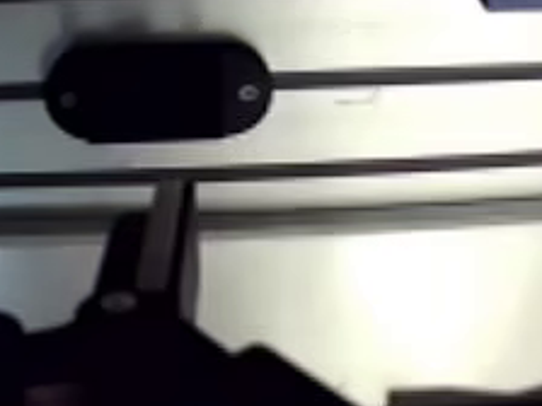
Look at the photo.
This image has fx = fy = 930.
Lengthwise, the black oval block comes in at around 4.1 inches.
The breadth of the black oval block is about 1.7 inches.
